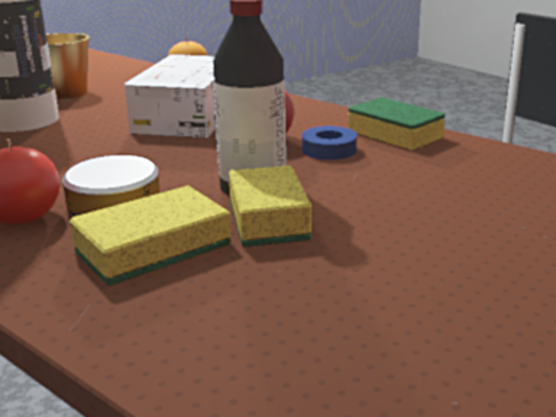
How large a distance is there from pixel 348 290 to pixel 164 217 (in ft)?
0.53

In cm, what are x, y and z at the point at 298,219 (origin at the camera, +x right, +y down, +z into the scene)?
(1.8, 0.9, 56.9)

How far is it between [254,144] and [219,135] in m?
0.04

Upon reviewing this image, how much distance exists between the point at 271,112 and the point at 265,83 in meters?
0.03

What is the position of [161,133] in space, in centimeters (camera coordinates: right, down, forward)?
(-14.1, -9.1, 83.5)

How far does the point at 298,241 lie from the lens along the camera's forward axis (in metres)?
0.58

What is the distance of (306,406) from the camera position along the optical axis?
397 millimetres

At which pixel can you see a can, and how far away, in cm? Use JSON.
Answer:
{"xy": [109, 183], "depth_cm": 61.4}

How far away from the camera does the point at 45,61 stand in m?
0.86

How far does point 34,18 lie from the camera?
0.83 metres

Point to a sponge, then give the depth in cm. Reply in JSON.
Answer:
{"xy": [270, 206], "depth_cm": 56.3}

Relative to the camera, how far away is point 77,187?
2.001 feet

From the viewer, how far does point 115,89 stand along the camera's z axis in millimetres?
1034

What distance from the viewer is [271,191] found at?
1.935 ft

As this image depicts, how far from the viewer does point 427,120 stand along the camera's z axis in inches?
30.40

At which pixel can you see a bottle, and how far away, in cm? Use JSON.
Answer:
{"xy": [6, 20], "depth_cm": 80.5}
